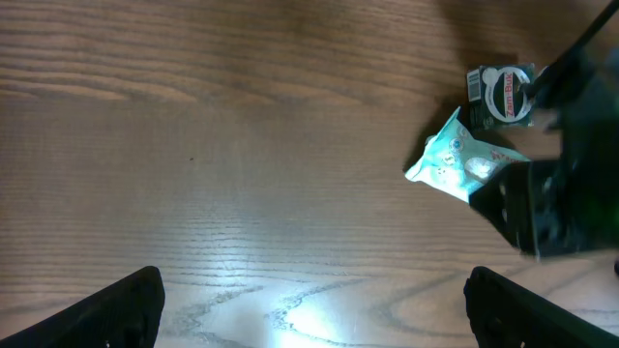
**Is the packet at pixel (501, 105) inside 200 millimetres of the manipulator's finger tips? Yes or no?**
No.

